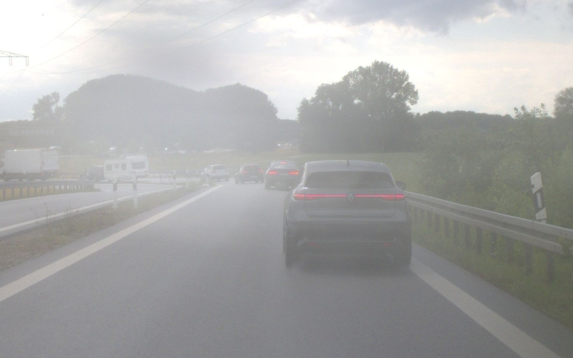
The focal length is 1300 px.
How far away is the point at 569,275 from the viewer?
15928 mm

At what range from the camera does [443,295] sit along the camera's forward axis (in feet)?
55.0

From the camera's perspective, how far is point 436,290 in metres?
14.8

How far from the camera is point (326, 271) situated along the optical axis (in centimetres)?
1685

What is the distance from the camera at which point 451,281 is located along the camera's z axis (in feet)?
53.3

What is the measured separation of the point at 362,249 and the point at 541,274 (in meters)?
2.38

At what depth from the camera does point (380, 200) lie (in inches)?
664

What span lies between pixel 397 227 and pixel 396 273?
1.92 feet

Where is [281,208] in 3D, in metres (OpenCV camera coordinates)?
(-0.06, 0.38, 16.68)

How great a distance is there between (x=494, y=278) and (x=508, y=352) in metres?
6.50

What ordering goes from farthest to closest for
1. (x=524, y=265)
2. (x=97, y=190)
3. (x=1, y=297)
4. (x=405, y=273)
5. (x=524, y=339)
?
(x=97, y=190) > (x=524, y=265) > (x=405, y=273) > (x=1, y=297) > (x=524, y=339)

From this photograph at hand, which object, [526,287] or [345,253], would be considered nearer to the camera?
[526,287]

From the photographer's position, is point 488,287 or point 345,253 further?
point 345,253

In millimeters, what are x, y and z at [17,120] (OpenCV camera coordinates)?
(-3155, -687, 15239)

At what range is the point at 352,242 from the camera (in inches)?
661

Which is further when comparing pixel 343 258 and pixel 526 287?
pixel 343 258

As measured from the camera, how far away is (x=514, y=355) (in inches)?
399

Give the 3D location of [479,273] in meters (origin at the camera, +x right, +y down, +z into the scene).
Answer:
(2.60, 1.27, 17.45)

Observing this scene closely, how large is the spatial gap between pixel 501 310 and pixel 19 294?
535 cm

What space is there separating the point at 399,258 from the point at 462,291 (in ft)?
5.92

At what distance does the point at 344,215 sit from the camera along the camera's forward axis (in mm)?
16846

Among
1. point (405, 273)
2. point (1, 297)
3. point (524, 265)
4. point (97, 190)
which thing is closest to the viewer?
point (1, 297)

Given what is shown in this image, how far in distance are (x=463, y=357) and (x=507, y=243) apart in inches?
375
